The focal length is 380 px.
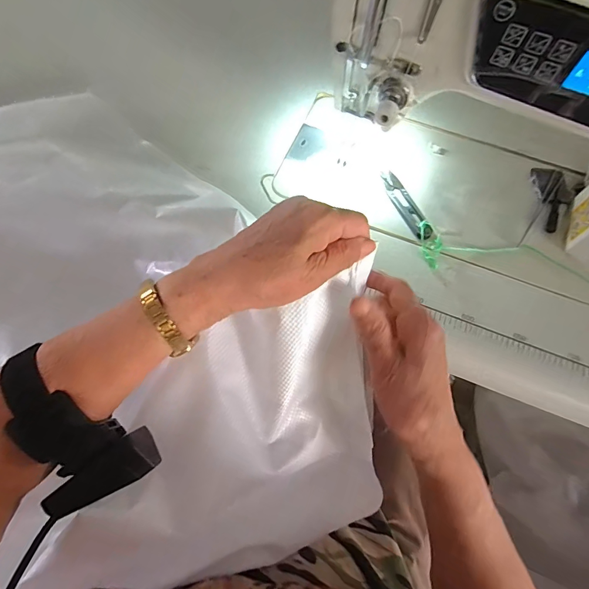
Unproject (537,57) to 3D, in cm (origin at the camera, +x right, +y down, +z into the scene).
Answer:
(16.0, -15.7, 25.2)

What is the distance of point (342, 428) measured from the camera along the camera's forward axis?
33.9cm

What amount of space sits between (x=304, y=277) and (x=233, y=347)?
0.10 meters

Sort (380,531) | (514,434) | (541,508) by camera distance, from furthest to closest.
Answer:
(514,434), (541,508), (380,531)

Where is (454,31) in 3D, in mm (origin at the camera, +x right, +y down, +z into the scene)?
(111, -182, 265)

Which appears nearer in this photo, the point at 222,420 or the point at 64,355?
the point at 64,355

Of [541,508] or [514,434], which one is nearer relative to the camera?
[541,508]

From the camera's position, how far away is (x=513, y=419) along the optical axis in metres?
0.76

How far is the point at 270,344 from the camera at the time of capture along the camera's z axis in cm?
29.2

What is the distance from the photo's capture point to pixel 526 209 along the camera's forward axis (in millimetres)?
410

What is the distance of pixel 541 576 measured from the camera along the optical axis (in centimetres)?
66.6

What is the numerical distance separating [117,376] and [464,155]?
0.43m

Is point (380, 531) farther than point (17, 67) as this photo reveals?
No

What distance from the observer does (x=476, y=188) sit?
427 millimetres

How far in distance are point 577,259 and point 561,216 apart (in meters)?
0.06

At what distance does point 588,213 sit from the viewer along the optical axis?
0.38 meters

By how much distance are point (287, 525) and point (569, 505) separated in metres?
0.60

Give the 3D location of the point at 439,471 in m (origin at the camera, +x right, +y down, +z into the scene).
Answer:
(0.099, 0.120, 0.260)

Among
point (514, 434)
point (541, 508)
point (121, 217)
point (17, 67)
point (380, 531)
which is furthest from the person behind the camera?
point (514, 434)

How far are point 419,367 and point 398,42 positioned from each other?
23.8 centimetres

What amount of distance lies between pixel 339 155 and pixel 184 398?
12.26 inches

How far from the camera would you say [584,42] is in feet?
0.78

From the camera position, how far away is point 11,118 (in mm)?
394
